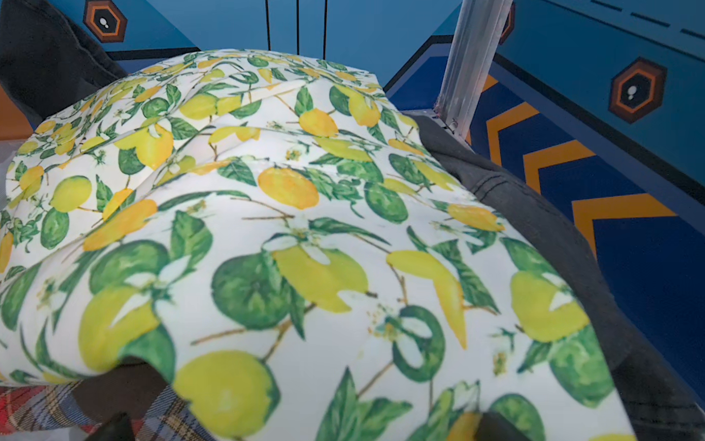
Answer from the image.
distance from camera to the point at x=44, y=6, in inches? 13.0 in
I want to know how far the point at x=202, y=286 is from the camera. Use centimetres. 7.8 cm
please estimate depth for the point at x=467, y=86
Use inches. 20.1 in
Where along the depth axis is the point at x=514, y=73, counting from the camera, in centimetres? 45.1 cm
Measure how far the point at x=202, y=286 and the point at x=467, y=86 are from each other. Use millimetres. 507 mm
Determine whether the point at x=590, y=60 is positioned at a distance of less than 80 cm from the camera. yes
